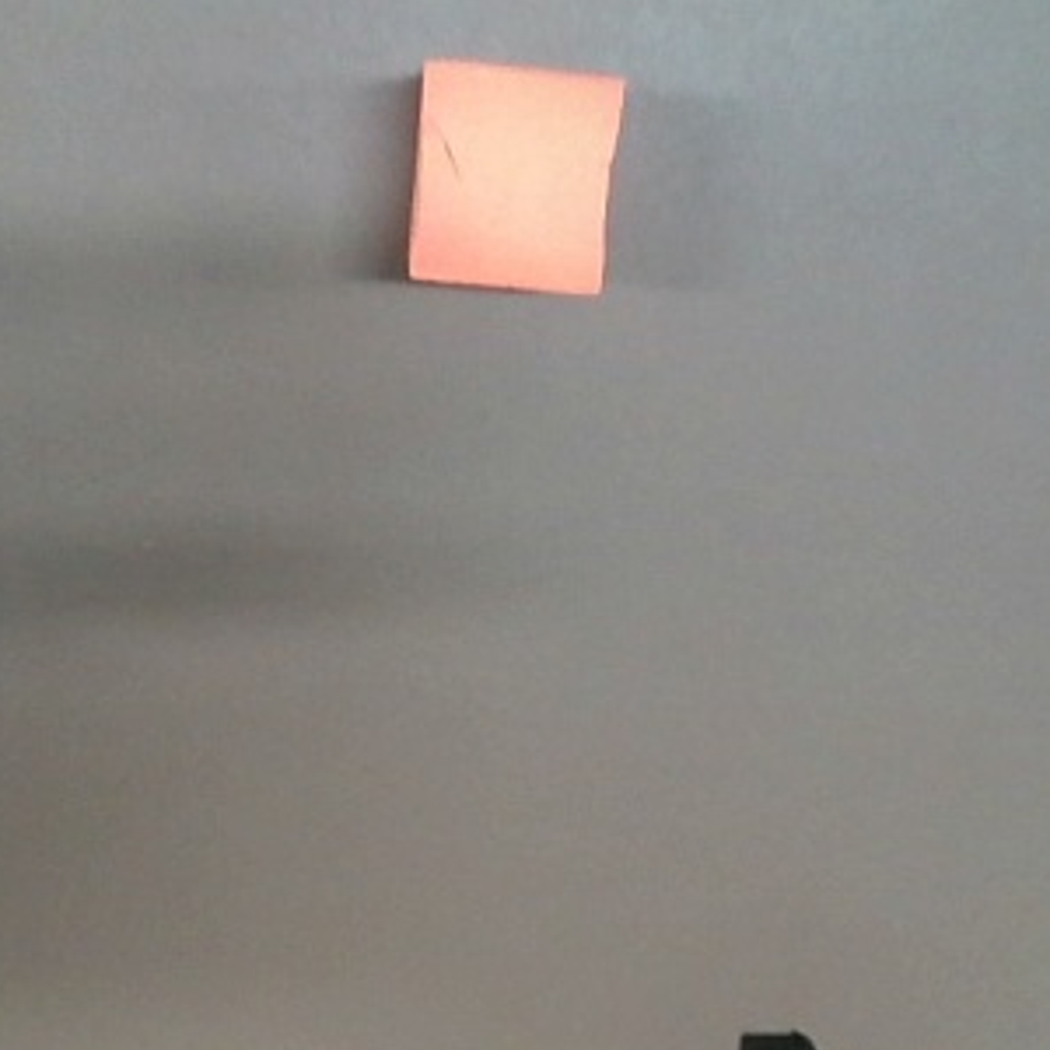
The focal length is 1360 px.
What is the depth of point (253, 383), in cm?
47.9
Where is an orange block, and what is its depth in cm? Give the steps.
Pixel: (516, 176)
Opposite edges: (503, 288), (524, 69)
Apparent span = √((524 - 503)² + (288 - 69)²) = 220 px
Physical span ≈ 6.6 cm
Distance from the camera = focal length × physical span / apparent span = 1360 × 6.6 / 220 = 40.8 cm
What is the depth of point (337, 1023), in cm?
55.9
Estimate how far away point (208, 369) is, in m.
0.477
